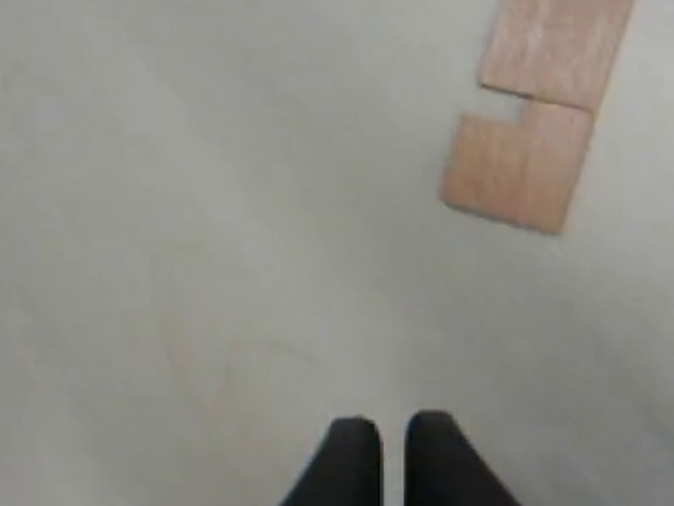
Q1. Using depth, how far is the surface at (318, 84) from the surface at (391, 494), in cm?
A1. 8.9 centimetres

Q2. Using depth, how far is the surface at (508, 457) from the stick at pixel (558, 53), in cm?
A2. 8.1 centimetres

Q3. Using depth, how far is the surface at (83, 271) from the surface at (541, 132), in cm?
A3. 11.0 centimetres

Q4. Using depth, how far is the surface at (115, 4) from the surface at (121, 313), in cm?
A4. 7.2 centimetres

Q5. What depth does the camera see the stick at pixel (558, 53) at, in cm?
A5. 17.8 centimetres

